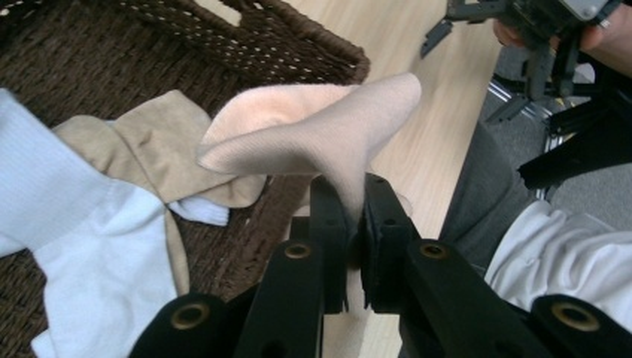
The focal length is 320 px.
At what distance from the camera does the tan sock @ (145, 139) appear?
The tan sock @ (145, 139) sits about 252 millimeters away.
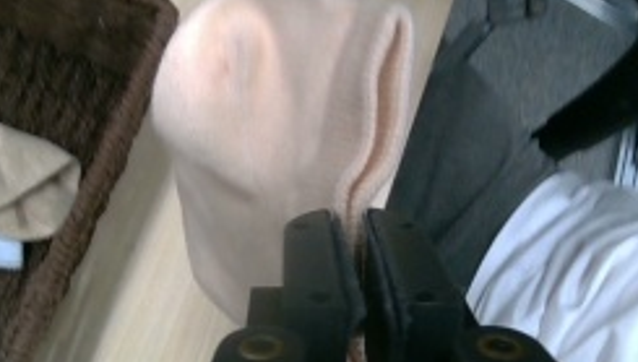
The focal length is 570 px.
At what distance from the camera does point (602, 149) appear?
Point (602, 149) sits about 1398 millimeters away.
